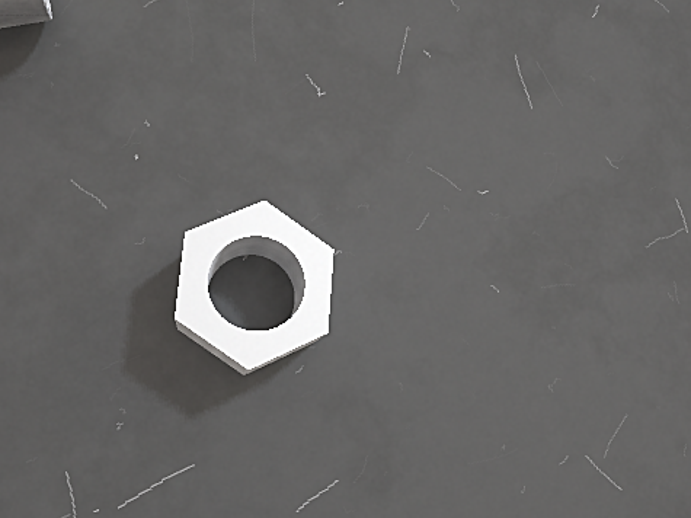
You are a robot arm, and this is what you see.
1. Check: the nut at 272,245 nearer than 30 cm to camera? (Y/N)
Y
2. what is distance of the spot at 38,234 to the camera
It's roughly 15.2 cm from the lens.
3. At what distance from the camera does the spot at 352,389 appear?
That's 15.8 cm.
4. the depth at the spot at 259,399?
Its depth is about 15.3 cm.
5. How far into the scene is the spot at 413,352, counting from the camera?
It's roughly 16.3 cm from the lens.
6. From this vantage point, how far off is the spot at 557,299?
It's about 17.5 cm away.
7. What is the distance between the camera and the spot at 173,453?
Roughly 14.7 cm from the viewpoint.
